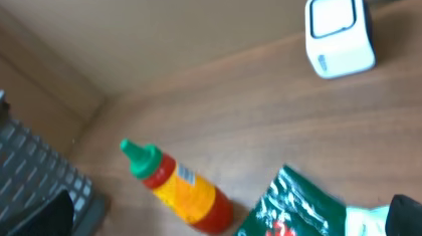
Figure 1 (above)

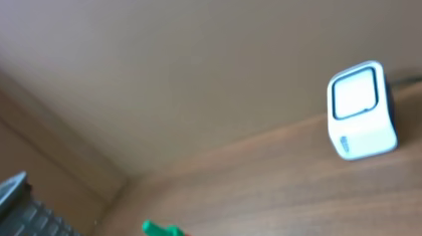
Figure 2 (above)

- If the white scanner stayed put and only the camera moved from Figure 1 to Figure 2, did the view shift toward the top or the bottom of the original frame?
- The top.
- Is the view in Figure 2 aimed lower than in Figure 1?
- No.
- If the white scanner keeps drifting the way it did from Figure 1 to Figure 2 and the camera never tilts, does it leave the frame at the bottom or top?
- Bottom.
